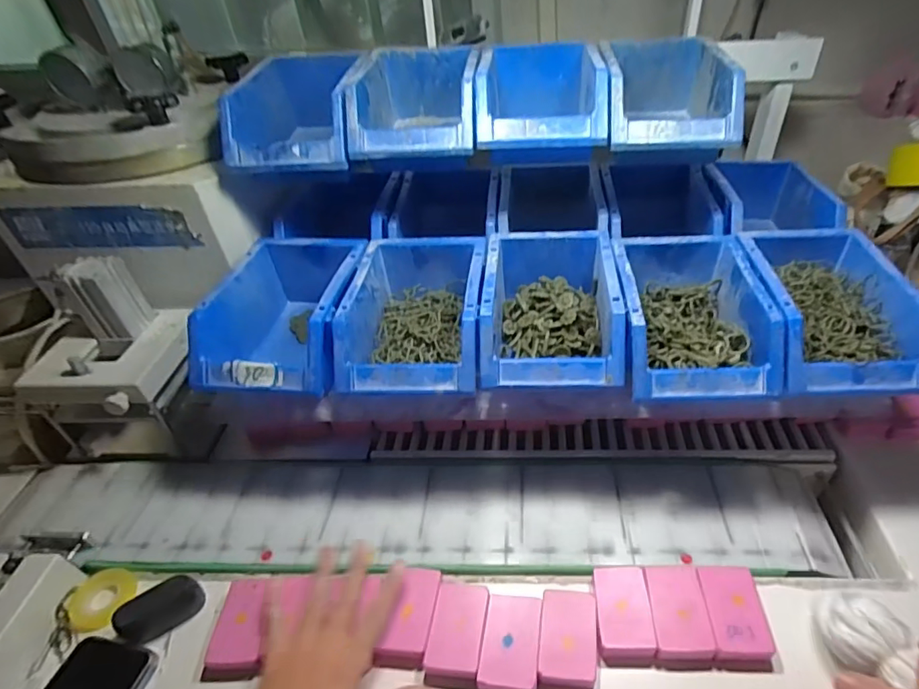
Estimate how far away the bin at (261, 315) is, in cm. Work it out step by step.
Endpoints: (192, 386), (366, 242)
Actual size ≈ 22.2 cm
Apparent size = √((366 − 192)² + (386 − 242)²) = 226 px
Focal length ≈ 520 px
Distance = focal length × actual size ÷ apparent size = 520 × 22.2 ÷ 226 = 51.1 cm
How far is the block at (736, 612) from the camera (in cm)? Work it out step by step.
Endpoints: (727, 567), (749, 670)
Actual size ≈ 8.7 cm
Apparent size = √((749 − 727)² + (670 − 567)²) = 105 px
Distance = focal length × actual size ÷ apparent size = 520 × 8.7 ÷ 105 = 43.1 cm
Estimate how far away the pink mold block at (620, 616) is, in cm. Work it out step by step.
Endpoints: (620, 566), (630, 666)
Actual size ≈ 8.3 cm
Apparent size = √((630 − 620)² + (666 − 566)²) = 100 px
Distance = focal length × actual size ÷ apparent size = 520 × 8.3 ÷ 100 = 43.2 cm
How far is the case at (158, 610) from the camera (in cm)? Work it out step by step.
Endpoints: (115, 635), (201, 586)
Actual size ≈ 8.3 cm
Apparent size = √((201 − 115)² + (635 − 586)²) = 99 px
Distance = focal length × actual size ÷ apparent size = 520 × 8.3 ÷ 99 = 43.6 cm
